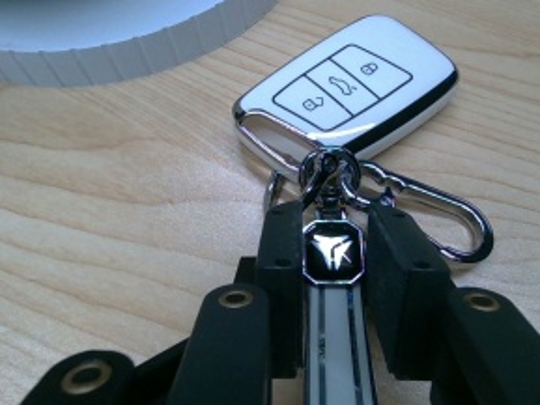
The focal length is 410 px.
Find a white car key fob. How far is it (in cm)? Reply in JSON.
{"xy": [361, 88], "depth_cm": 11.9}
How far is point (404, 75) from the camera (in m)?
0.122
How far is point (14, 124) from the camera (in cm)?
13.5
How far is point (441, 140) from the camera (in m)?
0.131
